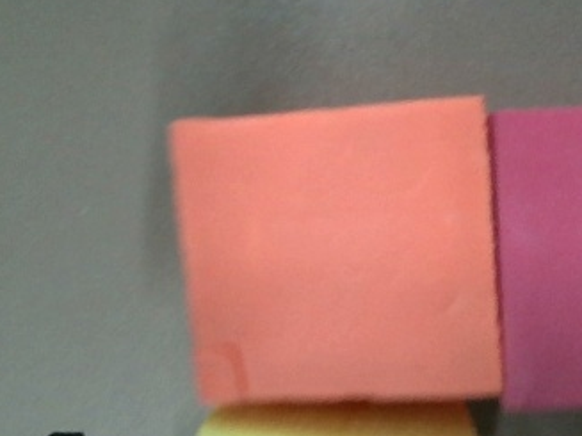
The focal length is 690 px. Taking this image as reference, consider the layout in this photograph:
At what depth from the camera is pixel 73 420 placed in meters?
0.212

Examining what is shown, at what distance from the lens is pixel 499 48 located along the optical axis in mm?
186

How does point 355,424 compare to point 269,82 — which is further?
point 269,82

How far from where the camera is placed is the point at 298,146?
137 mm

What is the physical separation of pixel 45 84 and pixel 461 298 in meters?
0.137

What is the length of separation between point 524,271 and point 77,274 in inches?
5.21

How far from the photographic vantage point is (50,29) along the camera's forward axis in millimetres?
202

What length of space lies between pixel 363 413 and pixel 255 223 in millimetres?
48

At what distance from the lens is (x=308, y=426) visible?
144 millimetres

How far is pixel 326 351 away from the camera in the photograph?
139 millimetres

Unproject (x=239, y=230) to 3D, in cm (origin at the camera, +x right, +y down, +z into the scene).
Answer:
(-1.0, 0.3, 14.0)

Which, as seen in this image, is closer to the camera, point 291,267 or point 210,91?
point 291,267

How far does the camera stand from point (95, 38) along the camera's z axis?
0.201 metres

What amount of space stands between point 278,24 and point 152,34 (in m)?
0.036

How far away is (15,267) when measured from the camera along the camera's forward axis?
210mm

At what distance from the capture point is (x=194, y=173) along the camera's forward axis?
140 mm

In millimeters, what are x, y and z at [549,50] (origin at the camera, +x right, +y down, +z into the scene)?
(71, -46, 184)

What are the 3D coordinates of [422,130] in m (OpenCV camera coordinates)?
(0.026, -0.017, 0.133)

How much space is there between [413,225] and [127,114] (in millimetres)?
102

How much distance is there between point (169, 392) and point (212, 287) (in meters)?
0.079
